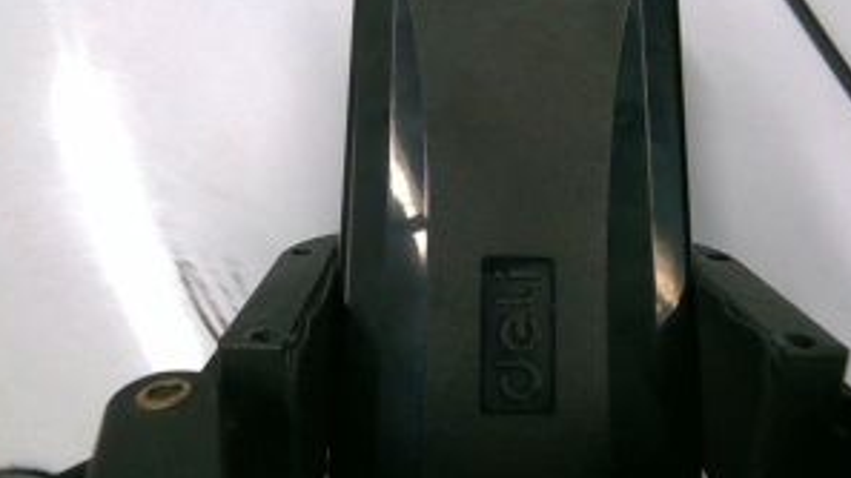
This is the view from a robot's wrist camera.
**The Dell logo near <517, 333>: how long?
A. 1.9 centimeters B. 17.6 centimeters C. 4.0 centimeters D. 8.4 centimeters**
A.

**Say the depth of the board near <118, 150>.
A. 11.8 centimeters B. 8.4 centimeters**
A.

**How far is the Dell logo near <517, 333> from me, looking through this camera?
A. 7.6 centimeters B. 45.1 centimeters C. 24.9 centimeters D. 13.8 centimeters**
A.

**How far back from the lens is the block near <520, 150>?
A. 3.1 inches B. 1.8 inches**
A.

